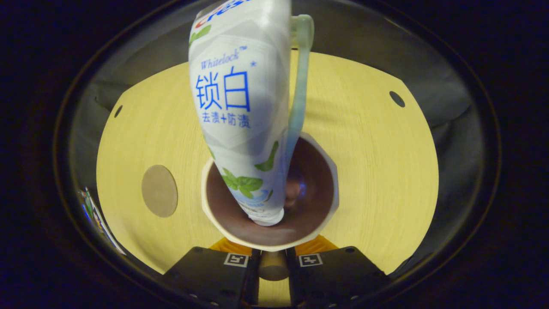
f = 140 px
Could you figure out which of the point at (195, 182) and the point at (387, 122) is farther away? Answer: The point at (387, 122).
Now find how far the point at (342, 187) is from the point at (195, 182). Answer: 203 mm.
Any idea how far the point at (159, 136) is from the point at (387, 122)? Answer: 431 mm.
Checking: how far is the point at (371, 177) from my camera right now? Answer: 173 mm.
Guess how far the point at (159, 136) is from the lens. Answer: 177 mm.
